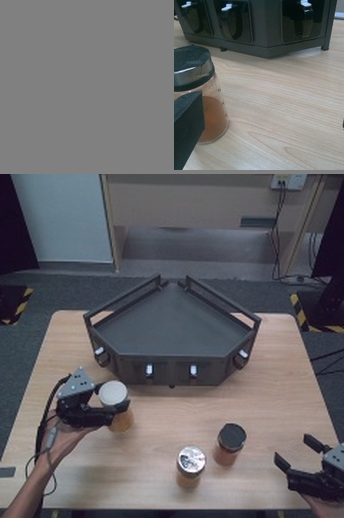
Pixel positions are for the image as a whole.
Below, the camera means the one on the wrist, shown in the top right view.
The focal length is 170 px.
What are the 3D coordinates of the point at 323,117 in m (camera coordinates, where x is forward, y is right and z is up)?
(0.232, 0.088, -0.045)

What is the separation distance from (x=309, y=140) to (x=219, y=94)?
4.81 inches

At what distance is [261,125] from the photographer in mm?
229

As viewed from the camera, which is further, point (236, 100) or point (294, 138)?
point (236, 100)

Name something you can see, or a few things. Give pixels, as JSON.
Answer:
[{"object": "black-lidded jar", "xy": [190, 90]}]

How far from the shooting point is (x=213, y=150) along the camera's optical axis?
20.6 centimetres

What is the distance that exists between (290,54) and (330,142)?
0.700 feet

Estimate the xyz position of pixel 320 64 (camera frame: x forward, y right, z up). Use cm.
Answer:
(33.2, 12.0, 4.0)

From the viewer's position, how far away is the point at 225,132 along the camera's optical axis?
222 mm

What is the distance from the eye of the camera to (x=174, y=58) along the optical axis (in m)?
0.169

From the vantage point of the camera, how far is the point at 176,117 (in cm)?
6.8

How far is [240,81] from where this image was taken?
0.306 meters

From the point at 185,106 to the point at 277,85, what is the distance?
0.225 m

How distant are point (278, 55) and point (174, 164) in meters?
0.326

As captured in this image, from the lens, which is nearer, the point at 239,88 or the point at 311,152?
the point at 311,152

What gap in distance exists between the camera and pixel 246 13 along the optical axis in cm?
31.6

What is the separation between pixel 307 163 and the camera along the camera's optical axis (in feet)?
0.607

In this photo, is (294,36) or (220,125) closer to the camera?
(220,125)
